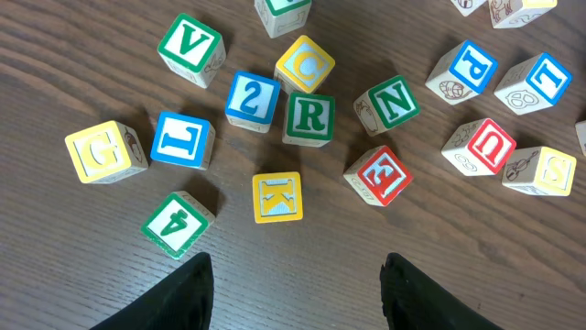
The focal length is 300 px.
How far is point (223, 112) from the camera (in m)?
0.215
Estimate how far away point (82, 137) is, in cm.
17.3
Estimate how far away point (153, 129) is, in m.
0.207
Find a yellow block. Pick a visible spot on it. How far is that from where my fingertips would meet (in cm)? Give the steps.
Where the fingertips would meet: at (292, 270), depth ≈ 9.5 cm
Yellow block: at (277, 186), depth ≈ 18.6 cm
Ahead = object depth − fingertip depth = 18.6 − 9.5 = 9.1 cm
Right of the fingertips ≈ -1.0 cm
Down from the fingertips ≈ -2.0 cm
Straight-line distance = √(ahead² + right² + down²) = √(9.1² + (-1.0)² + (-2.0)²) = 9.4 cm
